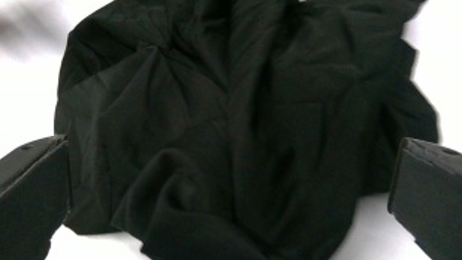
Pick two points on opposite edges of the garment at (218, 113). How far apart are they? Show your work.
Actual size ~ 19.7 cm
Edge pixels: (56, 113), (434, 113)
Apparent size = 434 - 56 = 378 px
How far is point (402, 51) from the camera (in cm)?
17.6
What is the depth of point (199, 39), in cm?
16.0
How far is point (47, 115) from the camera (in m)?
0.212
